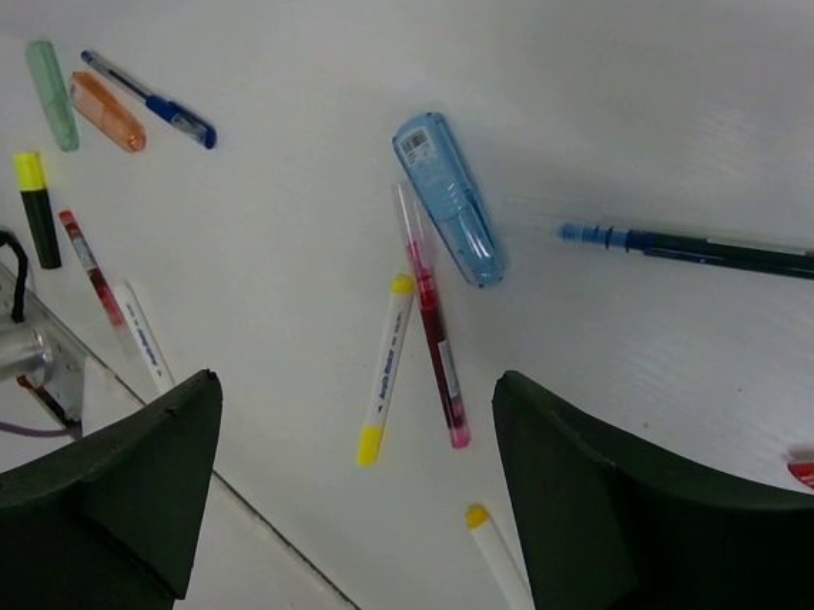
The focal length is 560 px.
Suppose a caption reads 'the blue highlighter at [429, 154] appears on the right side of the blue pen at [181, 119]'. Is the caption correct?
A) yes B) no
Answer:
A
Scanning the photo from the right edge inward, does the red pen at [407, 204] show up earlier than the blue pen at [181, 119]?
A) no B) yes
Answer:
B
